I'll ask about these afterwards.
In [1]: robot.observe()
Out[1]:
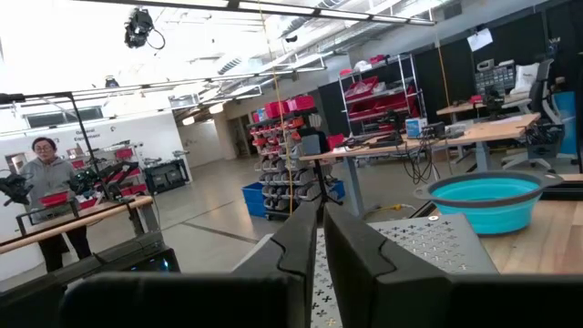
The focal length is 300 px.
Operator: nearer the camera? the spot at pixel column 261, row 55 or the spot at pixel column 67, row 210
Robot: The spot at pixel column 67, row 210.
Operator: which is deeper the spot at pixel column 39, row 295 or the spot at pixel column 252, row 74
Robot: The spot at pixel column 252, row 74.
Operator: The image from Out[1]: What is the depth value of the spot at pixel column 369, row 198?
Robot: 3.72 metres.
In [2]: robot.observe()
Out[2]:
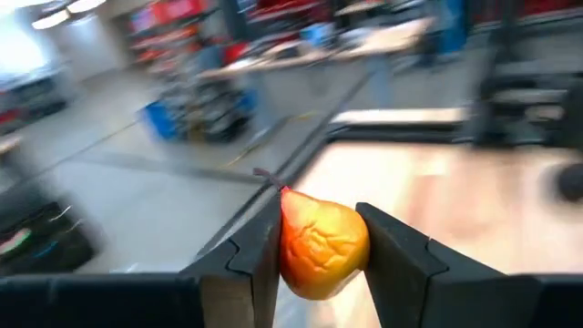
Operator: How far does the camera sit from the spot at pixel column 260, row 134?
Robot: 3.20 metres.
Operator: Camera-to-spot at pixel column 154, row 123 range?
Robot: 3.56 metres.
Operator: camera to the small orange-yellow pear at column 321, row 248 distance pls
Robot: 0.08 metres.
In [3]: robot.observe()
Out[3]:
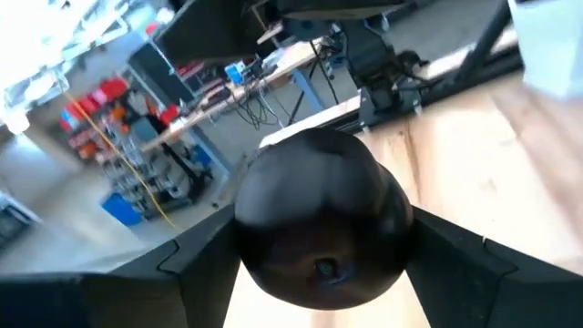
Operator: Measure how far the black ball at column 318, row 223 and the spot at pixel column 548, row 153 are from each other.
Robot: 0.40 metres.
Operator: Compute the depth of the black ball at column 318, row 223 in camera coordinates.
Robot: 0.09 metres.
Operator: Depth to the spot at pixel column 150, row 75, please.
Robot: 4.80 metres.
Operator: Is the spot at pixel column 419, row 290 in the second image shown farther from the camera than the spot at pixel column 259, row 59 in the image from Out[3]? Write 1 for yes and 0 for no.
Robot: 0
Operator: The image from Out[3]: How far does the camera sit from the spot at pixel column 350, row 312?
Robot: 0.34 metres.
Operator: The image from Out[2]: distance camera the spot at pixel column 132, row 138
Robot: 4.02 metres.
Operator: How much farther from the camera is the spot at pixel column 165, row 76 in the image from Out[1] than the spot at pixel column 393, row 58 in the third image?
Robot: 4.43 metres.
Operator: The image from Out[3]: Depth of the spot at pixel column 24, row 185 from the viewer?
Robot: 4.37 metres.
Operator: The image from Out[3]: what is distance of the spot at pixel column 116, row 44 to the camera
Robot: 4.43 metres.
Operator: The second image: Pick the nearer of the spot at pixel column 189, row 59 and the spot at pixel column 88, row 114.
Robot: The spot at pixel column 189, row 59.
